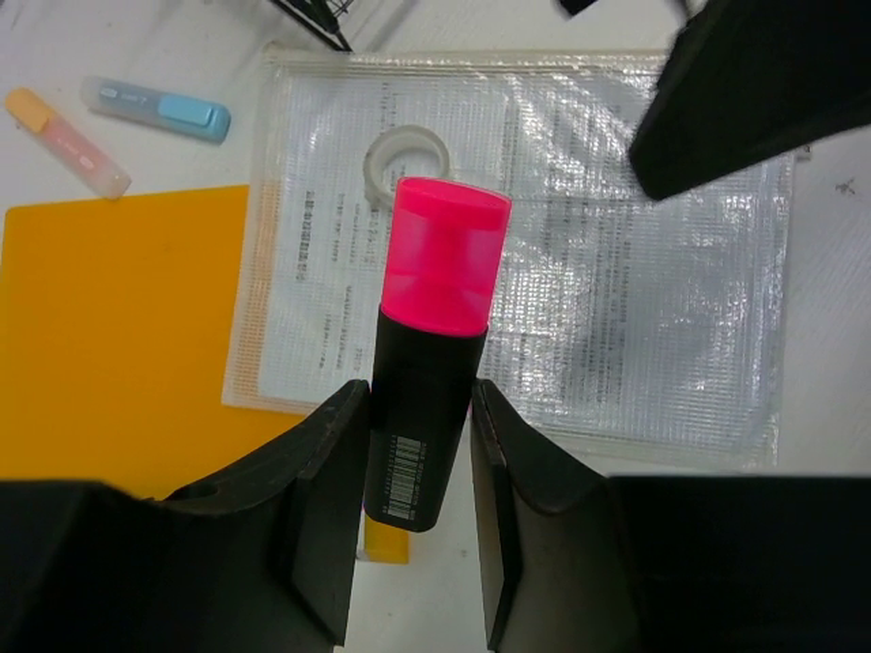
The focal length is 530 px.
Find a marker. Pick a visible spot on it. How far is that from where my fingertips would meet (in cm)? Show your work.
Where the fingertips would meet: pixel (418, 392), depth ≈ 14.9 cm
Marker: pixel (449, 227), depth ≈ 11.5 cm
Ahead = object depth − fingertip depth = 11.5 − 14.9 = -3.4 cm
Right of the fingertips ≈ 0.8 cm
Down from the fingertips ≈ -3.9 cm
Distance = √(ahead² + right² + down²) = √((-3.4)² + 0.8² + (-3.9)²) = 5.2 cm
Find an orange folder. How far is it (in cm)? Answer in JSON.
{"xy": [119, 289], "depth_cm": 37.1}
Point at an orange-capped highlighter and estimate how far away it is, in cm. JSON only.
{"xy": [79, 155], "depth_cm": 38.6}
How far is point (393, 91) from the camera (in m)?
0.338
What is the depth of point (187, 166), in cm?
36.9
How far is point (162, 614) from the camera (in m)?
0.050
